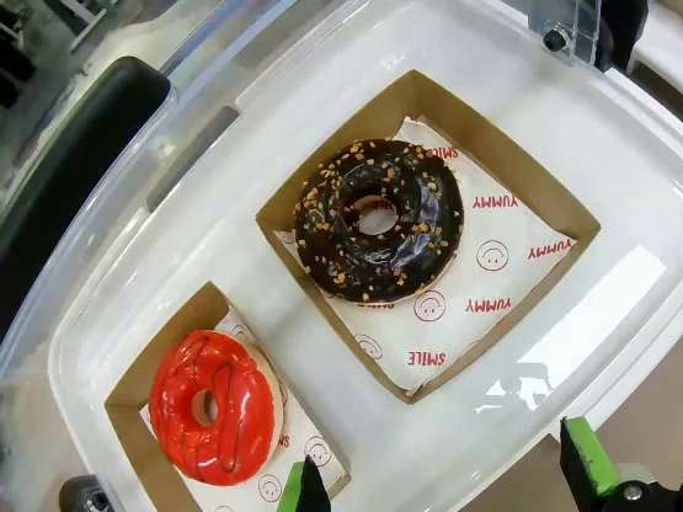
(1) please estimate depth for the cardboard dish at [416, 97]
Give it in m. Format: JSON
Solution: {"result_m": 0.240}
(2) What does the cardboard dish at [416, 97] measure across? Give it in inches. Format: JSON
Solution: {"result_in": 5.6}
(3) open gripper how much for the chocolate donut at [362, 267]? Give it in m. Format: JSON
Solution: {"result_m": 0.086}
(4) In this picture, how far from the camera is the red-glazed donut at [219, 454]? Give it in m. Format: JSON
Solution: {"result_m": 0.230}
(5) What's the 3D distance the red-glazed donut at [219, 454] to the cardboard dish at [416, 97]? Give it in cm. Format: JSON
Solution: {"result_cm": 23.3}
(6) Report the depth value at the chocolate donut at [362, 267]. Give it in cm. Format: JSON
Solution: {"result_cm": 22.2}
